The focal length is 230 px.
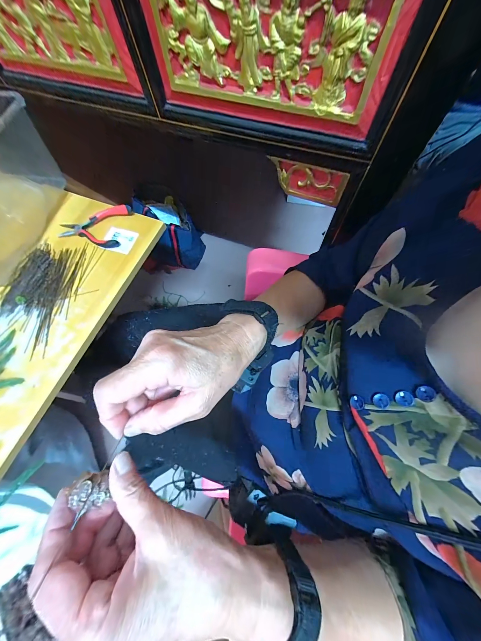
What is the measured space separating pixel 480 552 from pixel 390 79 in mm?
361

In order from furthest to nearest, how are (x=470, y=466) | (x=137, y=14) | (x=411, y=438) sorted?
1. (x=137, y=14)
2. (x=411, y=438)
3. (x=470, y=466)

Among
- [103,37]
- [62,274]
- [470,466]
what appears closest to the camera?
[470,466]

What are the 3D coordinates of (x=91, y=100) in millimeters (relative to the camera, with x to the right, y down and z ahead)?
(-219, -324, 338)

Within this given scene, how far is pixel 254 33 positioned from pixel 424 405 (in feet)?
1.185

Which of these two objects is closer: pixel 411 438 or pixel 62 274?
pixel 411 438

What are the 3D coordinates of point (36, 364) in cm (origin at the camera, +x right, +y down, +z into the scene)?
(-30.7, 6.7, 34.6)

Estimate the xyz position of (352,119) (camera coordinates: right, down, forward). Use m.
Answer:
(0.117, -0.211, 0.241)

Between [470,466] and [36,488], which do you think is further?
[36,488]

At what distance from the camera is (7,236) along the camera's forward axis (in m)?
0.452

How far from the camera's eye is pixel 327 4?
183 mm

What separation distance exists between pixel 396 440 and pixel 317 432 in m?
0.085

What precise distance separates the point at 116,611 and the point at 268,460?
0.213 meters

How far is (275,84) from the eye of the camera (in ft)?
0.791

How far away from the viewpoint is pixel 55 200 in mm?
470

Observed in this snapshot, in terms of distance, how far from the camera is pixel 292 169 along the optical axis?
327 mm

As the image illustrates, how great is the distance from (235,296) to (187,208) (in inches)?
15.70

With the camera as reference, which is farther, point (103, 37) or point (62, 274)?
point (62, 274)

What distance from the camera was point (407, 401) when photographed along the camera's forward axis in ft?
0.601

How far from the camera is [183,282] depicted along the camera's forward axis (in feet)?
3.154

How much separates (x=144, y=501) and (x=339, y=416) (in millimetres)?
182

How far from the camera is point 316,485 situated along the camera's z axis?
25.3cm

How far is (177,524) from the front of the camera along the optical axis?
0.143 m
